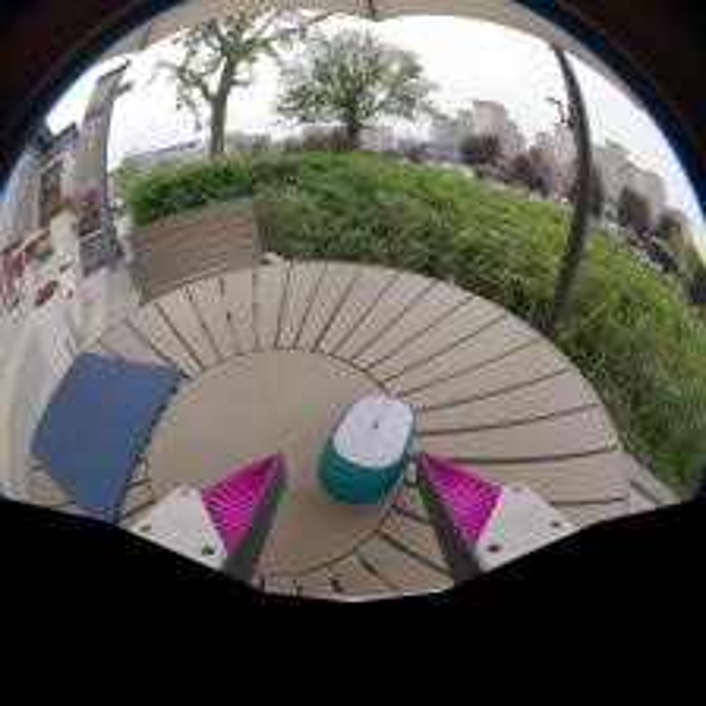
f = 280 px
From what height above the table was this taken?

It's 19.8 cm up.

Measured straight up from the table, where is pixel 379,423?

It's 2.3 cm up.

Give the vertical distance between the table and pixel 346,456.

It's 2.9 cm up.

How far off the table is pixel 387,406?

It's 2.1 cm up.

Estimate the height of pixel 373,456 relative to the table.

It's 2.8 cm up.

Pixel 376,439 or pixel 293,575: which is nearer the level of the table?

It's pixel 293,575.

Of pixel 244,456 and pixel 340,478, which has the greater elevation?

Pixel 340,478 is higher.

